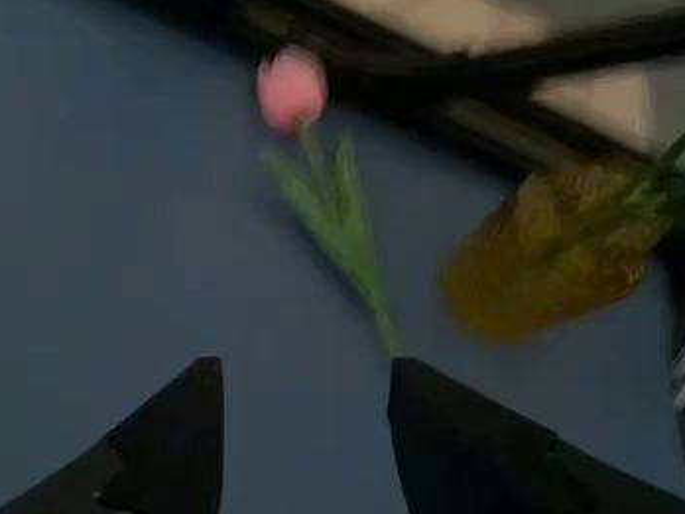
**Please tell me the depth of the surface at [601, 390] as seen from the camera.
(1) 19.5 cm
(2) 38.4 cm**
2

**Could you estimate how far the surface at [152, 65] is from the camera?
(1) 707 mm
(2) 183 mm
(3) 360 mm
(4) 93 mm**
3

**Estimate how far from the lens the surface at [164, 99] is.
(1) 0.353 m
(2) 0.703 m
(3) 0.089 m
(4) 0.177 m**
1

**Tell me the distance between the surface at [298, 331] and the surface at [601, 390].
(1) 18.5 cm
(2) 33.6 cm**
1

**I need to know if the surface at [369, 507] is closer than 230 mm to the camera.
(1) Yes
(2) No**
2

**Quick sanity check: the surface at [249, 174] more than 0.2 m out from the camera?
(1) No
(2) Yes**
2

